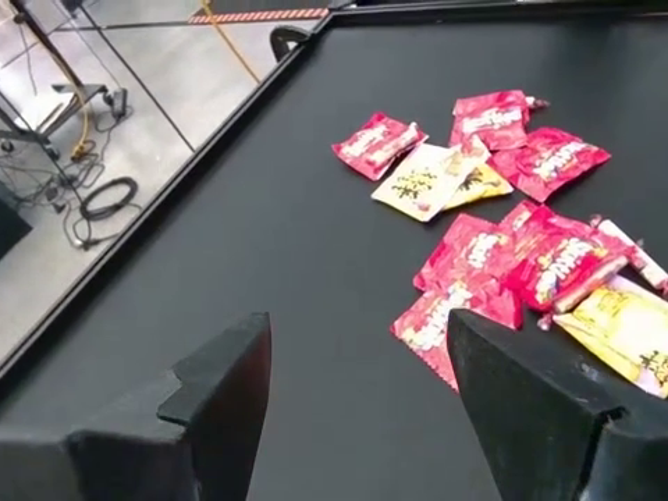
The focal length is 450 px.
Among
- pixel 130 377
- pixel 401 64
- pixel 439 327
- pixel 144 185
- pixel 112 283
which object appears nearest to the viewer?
pixel 439 327

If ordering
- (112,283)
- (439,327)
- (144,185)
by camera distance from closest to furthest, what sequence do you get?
(439,327)
(112,283)
(144,185)

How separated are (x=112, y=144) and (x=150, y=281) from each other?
2394 mm

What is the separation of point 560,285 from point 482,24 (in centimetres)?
44.2

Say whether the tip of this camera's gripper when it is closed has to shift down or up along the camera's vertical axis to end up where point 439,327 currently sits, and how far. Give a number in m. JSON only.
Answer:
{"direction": "down", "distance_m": 0.038}

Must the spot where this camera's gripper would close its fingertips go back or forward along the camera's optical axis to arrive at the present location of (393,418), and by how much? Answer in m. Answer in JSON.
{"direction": "forward", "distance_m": 0.205}

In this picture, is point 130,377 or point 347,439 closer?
point 347,439

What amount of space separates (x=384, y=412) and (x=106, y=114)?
3.04m

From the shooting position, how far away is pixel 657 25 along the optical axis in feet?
1.68

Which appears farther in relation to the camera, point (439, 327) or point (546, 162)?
point (546, 162)

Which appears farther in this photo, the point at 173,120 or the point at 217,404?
the point at 173,120

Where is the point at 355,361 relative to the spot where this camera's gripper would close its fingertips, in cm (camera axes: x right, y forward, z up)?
(1.1, 24.1, -6.6)

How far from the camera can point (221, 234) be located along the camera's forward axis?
487 mm

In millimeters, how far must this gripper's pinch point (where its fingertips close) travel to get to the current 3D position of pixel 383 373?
241

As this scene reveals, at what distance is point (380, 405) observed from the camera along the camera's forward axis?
0.32 meters

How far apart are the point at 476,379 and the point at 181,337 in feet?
1.20

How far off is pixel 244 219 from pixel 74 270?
1730 mm

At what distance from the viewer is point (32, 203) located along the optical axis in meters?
2.33

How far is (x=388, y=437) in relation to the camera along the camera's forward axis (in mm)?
307

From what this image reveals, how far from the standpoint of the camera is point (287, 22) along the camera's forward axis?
9.460ft

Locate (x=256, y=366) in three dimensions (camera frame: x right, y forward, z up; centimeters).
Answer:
(-1.6, 9.0, -2.3)

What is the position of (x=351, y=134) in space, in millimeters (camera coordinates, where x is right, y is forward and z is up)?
(20, 539, 138)

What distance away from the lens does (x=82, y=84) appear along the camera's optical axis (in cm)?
284.4

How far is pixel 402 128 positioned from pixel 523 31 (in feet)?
0.75

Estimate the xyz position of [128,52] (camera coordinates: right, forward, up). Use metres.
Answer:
(-1.575, 3.377, 1.518)

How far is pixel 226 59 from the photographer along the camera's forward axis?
279.6 centimetres

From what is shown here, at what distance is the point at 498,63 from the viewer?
1.802ft
